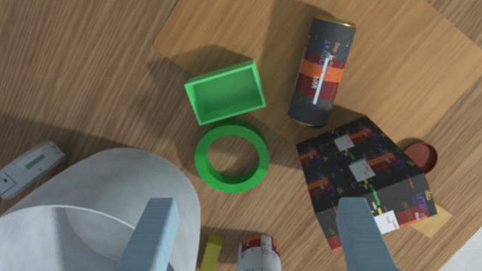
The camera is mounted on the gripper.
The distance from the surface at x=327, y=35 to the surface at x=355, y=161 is 6 inches.
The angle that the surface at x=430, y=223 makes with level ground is 0 deg.
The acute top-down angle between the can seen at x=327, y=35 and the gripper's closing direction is 77 deg.
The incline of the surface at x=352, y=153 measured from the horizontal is 90 deg.
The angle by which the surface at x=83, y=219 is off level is 0 deg.
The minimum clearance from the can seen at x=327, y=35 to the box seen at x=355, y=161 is 1 inch.
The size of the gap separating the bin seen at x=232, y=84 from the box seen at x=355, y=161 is 3 inches.
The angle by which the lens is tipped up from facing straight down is 22 deg.
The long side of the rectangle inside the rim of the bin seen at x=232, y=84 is 3 inches.
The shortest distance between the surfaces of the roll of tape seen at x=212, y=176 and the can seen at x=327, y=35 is 2 inches.
